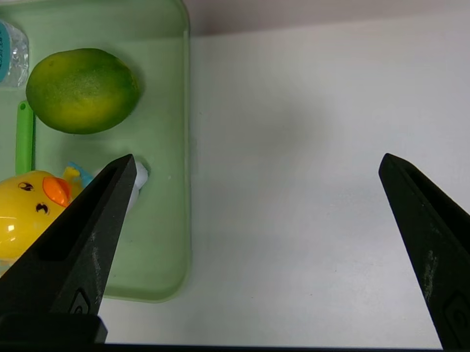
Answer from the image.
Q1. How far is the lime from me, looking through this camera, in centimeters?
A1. 23.1 cm from the camera.

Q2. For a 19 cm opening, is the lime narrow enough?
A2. yep

